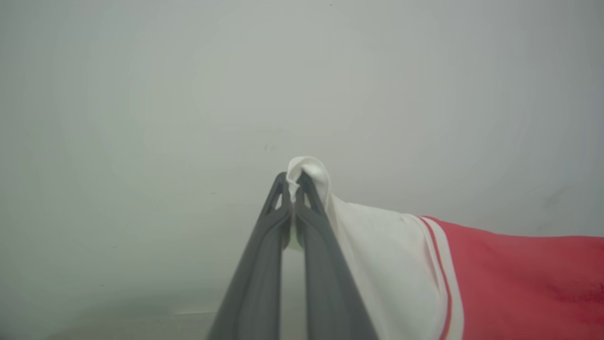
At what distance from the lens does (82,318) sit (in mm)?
352

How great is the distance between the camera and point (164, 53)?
0.349 meters

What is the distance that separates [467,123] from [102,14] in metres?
0.634

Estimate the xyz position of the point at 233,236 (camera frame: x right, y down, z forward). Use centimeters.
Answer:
(-13.7, 15.2, 47.5)

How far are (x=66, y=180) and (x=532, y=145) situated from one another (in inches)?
36.57

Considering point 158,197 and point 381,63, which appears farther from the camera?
point 158,197

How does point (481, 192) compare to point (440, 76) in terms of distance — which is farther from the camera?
point (481, 192)

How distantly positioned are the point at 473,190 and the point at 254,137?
471 mm

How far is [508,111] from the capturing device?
0.425 m

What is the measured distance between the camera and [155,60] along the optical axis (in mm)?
352

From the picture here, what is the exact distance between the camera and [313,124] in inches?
15.94

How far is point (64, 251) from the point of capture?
459 mm

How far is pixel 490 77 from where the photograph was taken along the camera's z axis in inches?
15.59

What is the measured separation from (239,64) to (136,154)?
0.241 m

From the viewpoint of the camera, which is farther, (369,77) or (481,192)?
(481,192)

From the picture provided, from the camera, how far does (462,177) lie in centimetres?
46.6

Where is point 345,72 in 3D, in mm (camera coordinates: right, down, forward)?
(76, -149, 378)

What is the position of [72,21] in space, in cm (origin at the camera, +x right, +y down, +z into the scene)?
(-34.0, -21.2, 32.2)

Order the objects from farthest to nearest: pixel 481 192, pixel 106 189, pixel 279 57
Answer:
1. pixel 481 192
2. pixel 106 189
3. pixel 279 57

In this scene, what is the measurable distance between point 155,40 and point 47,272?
1.831 ft

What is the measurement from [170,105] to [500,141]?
2.051ft

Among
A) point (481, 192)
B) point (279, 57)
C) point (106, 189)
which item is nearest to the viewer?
point (279, 57)

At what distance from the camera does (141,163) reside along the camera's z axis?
408mm
